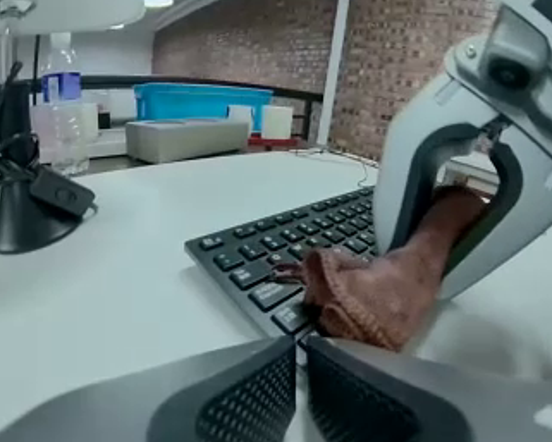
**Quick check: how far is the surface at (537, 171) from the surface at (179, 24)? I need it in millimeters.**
5806 millimeters

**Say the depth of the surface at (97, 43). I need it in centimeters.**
373 centimeters

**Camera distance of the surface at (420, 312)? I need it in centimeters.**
10 centimeters

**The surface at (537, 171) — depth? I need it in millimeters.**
84 millimeters

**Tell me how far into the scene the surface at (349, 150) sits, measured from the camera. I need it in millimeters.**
2224 millimeters

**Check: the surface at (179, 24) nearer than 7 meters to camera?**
yes

